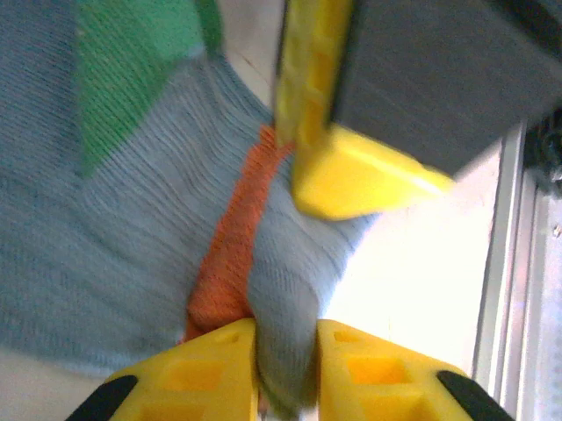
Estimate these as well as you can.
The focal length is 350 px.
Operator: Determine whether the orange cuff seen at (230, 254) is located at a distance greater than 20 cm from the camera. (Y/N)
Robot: N
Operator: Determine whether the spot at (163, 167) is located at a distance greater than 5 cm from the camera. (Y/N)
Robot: Y
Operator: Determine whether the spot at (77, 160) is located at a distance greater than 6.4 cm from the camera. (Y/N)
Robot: Y
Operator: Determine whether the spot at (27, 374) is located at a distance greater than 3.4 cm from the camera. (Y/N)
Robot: Y
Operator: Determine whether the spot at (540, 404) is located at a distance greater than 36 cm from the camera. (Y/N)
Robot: N
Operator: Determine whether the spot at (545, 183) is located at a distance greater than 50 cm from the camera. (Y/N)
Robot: N
